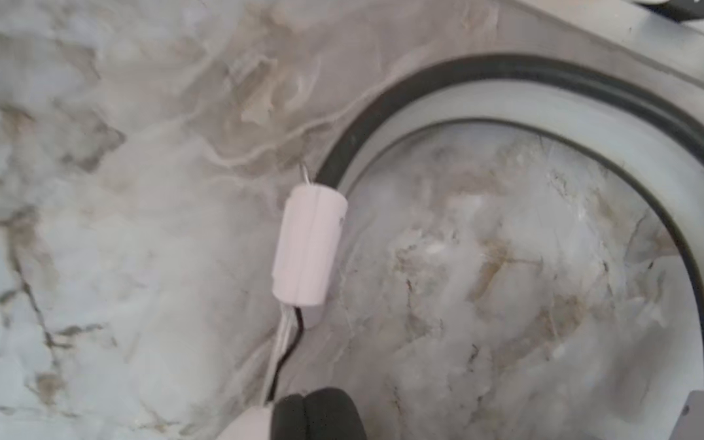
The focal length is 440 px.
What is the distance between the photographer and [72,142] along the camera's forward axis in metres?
0.178

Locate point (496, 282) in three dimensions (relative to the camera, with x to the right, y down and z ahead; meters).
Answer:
(0.058, 0.025, 0.178)

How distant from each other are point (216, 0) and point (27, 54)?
0.079 metres

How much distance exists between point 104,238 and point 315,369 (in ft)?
0.319

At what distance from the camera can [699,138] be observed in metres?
0.148

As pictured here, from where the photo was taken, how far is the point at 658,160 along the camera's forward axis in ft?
0.524

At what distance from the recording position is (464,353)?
17.4 cm

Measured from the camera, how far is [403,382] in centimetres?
17.1

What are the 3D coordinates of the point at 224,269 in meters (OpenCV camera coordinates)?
(-0.051, 0.019, 0.174)

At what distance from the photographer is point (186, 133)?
181 mm

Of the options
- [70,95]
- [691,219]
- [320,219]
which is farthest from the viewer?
[70,95]

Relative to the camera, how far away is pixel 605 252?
182mm

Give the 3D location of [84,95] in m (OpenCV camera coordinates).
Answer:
(-0.109, -0.046, 0.181)

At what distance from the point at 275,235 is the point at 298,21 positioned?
0.084m

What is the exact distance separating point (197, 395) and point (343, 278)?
0.071 m

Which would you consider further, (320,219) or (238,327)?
(238,327)

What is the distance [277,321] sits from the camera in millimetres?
172

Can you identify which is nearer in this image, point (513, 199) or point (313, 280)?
point (313, 280)

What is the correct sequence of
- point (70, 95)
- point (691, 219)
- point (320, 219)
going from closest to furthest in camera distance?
point (320, 219) < point (691, 219) < point (70, 95)

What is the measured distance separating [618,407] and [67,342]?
22.0cm

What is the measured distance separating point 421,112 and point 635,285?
11.1 centimetres

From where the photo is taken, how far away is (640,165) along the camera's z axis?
16.8 cm
